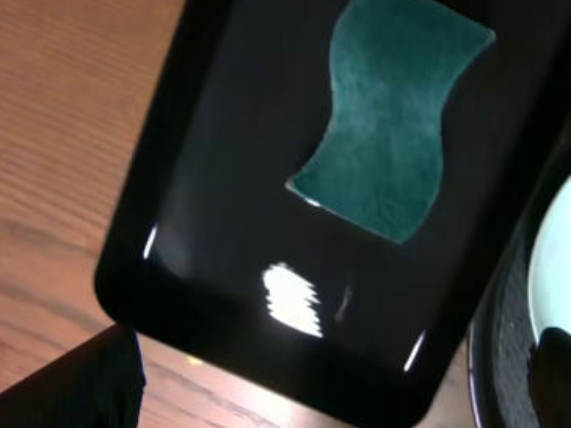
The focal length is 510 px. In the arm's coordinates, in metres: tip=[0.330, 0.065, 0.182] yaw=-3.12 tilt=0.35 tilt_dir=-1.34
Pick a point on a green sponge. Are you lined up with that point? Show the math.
Green sponge: pixel (407, 44)
Where the gripper would land: (357, 204)
Offset right in the picture ≈ 0.023 m
Offset up in the picture ≈ 0.079 m
Picture right, in the arm's axes = (cos(yaw), sin(yaw)) = (cos(-3.12), sin(-3.12)) = (-1.000, -0.022)
Picture up, in the arm's axes = (-sin(yaw), cos(yaw)) = (0.022, -1.000)
Move = offset right × picture right + offset up × picture up = 0.023 × (-1.000, -0.022) + 0.079 × (0.022, -1.000) = (-0.021, -0.080) m
Goal = tip + move = (0.330, 0.065) + (-0.021, -0.080) = (0.309, -0.015) m
Length of the move = √((-0.021)² + (-0.080)²) = 0.083 m
Lined up (within 0.02 m)? 0.083 ≥ 0.02, so no
